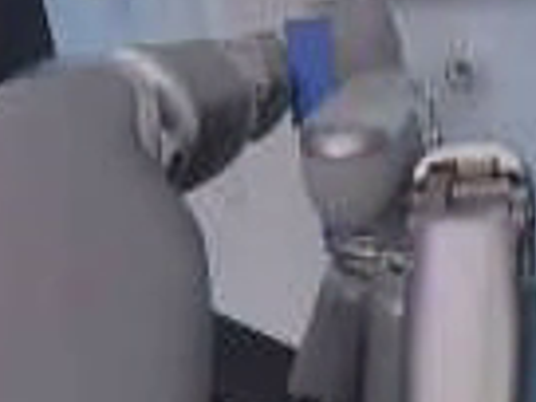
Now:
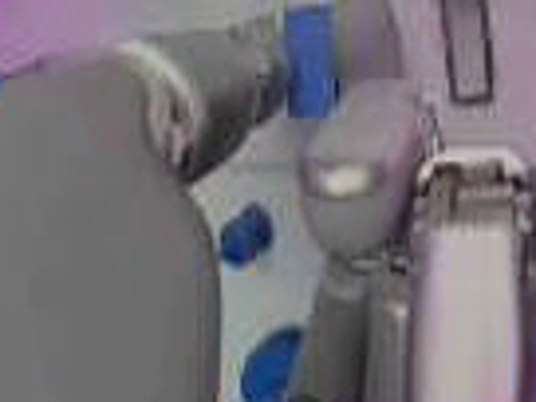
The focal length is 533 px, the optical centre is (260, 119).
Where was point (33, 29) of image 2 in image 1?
out of view
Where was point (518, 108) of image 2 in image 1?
out of view
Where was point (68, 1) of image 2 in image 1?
out of view
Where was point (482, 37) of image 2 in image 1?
out of view
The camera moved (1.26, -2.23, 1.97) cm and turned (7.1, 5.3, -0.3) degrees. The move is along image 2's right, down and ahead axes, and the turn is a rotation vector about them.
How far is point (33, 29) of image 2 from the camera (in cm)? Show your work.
In image 1: out of view, so can't triangulate
Depth ~ 24.7 cm
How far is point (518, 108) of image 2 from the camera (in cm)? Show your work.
In image 1: out of view, so can't triangulate
Depth ~ 12.0 cm
